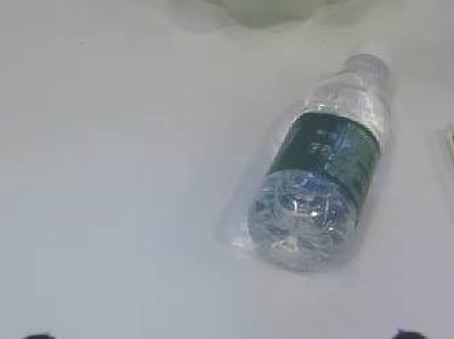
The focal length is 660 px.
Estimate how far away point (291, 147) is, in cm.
39.4
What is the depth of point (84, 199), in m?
0.439
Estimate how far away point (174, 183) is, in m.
0.446
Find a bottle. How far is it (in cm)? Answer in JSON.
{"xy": [306, 209], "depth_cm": 36.3}
